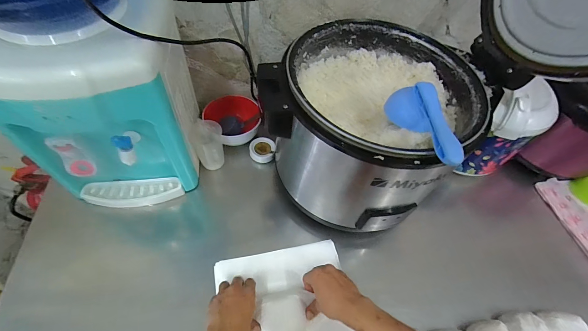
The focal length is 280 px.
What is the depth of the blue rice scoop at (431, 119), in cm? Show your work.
Opposite edges: (415, 83), (454, 166)
Physical size ≈ 14.3 cm
Apparent size = sqrt((454 - 415)^2 + (166 - 83)^2) = 92 px
Depth = focal length * physical size / apparent size = 280 * 14.3 / 92 = 43.5 cm
